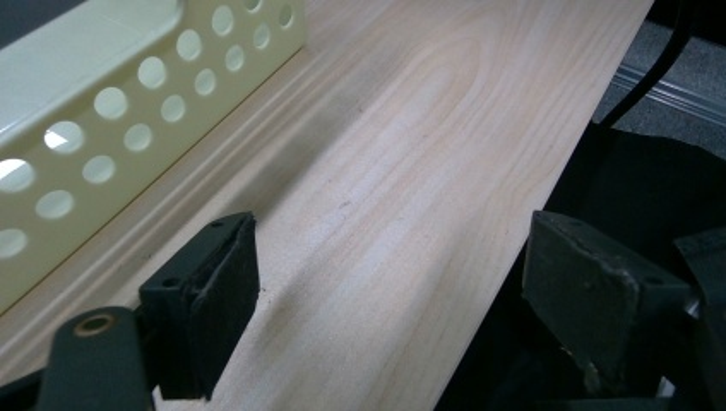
1. whats closer to the camera the point at column 511, row 197 or the point at column 35, row 120
Closer: the point at column 35, row 120
2. Determine the distance from the point at column 524, row 35 to the point at column 38, row 156.
Looks like 0.197 metres.
3. Give the range difference of the point at column 524, row 35 relative to the point at column 348, row 185.
0.042 metres, approximately.
4. Need depth of the point at column 324, row 372 from the camera.
I'd estimate 0.108 metres.
5. Which one is less deep in the scene, the point at column 213, row 124 or the point at column 38, row 156?
The closer one is the point at column 38, row 156.
6. How distant is the point at column 348, row 185 from the point at column 324, row 372?
That's roughly 0.064 metres.
